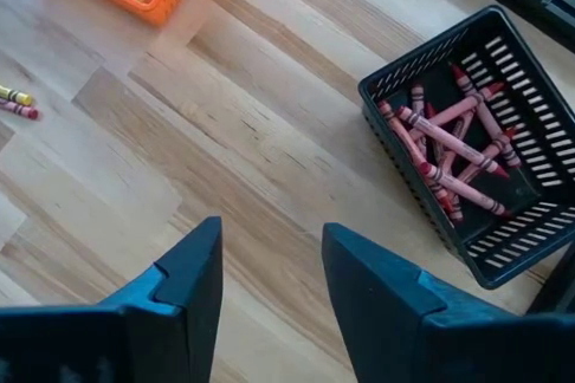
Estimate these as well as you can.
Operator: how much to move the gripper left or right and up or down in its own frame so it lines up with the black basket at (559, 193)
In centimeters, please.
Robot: 21.7 centimeters right, 5.6 centimeters down.
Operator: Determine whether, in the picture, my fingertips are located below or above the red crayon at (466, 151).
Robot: Below.
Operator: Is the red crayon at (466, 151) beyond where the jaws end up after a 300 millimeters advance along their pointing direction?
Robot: No.
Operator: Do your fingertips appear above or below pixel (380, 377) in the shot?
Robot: Above.
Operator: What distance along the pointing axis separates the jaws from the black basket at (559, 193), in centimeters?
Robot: 15.8 centimeters.
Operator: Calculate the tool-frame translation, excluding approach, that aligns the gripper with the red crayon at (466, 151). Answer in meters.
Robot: 0.146 meters right, 0.027 meters down.
